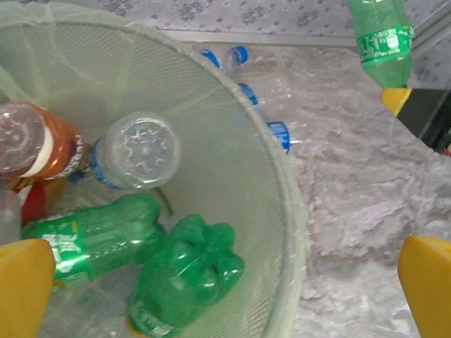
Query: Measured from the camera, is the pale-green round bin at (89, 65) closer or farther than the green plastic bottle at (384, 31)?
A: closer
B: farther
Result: A: closer
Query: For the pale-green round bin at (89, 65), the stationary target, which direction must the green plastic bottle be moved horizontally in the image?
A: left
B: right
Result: A: left
